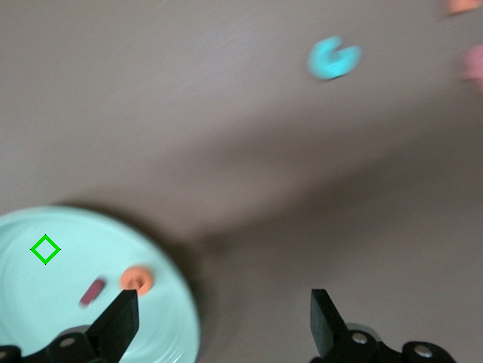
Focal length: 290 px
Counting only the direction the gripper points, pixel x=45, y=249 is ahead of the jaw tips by 0.071 m.
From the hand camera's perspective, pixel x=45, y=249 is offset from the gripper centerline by 0.003 m up.
